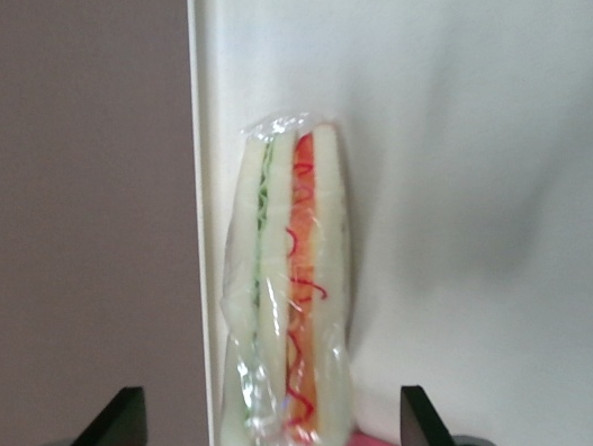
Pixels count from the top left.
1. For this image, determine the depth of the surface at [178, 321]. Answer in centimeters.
approximately 26.5 cm
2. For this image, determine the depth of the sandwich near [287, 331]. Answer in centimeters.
approximately 18.0 cm
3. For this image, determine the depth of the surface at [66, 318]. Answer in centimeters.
approximately 27.6 cm
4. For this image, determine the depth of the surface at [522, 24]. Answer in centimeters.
approximately 19.3 cm
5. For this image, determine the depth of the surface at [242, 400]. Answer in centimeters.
approximately 17.9 cm
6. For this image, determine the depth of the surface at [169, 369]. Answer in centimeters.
approximately 27.7 cm
